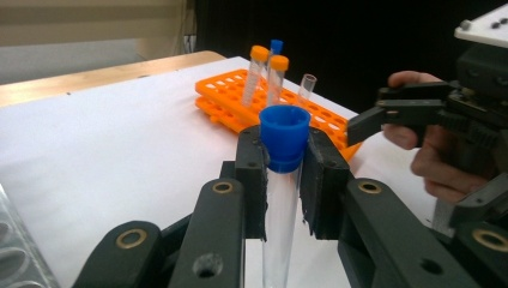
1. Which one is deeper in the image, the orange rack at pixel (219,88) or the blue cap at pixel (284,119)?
The orange rack.
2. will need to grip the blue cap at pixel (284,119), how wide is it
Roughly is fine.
16 mm.
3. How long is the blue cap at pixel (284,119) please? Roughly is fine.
26 mm.
